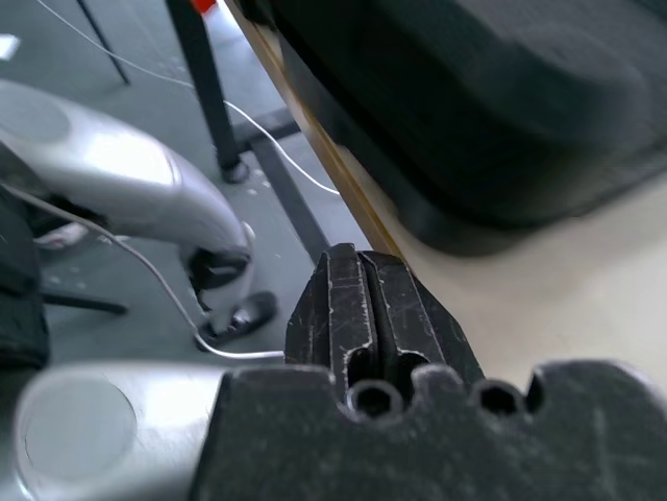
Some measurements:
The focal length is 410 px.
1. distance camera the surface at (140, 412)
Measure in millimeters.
It's about 256 millimeters away.
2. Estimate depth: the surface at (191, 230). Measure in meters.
Depth: 0.456 meters.
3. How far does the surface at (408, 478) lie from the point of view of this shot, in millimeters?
About 41 millimeters.
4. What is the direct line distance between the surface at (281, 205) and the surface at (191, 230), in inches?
It's about 21.3 inches.
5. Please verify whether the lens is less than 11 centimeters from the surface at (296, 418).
yes
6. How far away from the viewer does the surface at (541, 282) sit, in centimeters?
13.5 centimeters or so.
